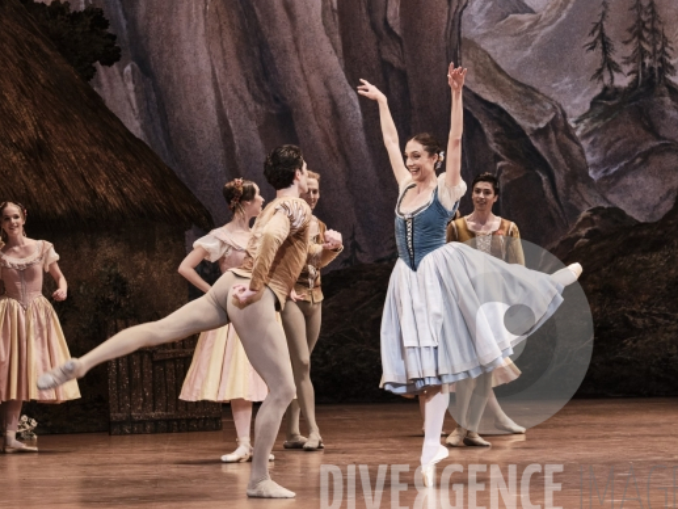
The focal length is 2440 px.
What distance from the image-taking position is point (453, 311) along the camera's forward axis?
11.7 m

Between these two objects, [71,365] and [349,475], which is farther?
[349,475]

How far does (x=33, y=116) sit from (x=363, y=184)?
11302mm

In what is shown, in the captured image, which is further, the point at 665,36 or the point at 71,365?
the point at 665,36

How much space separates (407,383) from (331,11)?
1982cm

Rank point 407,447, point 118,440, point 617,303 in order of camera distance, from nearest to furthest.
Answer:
point 407,447 → point 118,440 → point 617,303

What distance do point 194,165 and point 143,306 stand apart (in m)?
10.6

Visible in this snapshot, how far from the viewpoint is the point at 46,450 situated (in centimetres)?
1648

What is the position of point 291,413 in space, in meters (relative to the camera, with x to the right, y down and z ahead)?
(-0.31, 1.05, 16.04)

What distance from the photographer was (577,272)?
12.3 metres

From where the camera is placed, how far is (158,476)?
12356 millimetres

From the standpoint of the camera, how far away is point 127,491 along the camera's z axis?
11121 millimetres

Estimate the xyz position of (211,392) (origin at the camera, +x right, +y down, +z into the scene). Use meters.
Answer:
(-0.76, 0.83, 14.69)

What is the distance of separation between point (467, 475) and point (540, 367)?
7.62 meters

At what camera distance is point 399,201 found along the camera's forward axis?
12.5 m

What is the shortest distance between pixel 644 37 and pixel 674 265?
3414mm

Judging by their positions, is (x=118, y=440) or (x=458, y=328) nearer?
(x=458, y=328)

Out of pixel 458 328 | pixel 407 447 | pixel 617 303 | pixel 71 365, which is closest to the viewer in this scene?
pixel 71 365

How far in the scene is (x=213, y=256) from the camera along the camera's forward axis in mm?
15160

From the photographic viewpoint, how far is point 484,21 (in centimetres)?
3069

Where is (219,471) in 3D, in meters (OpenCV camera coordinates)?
(-0.63, 1.14, 12.83)

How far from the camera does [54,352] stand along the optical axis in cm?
1663

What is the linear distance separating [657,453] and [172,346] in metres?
7.31
